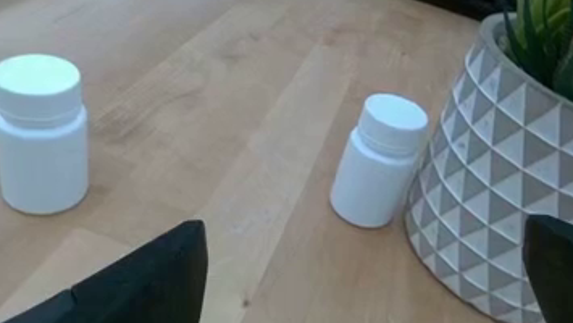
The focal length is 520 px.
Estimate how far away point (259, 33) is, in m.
0.487
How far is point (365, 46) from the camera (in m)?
0.523
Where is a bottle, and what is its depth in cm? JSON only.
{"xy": [39, 115], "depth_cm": 22.6}
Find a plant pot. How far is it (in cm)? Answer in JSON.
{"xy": [526, 155], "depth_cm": 22.9}
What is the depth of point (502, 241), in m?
0.251
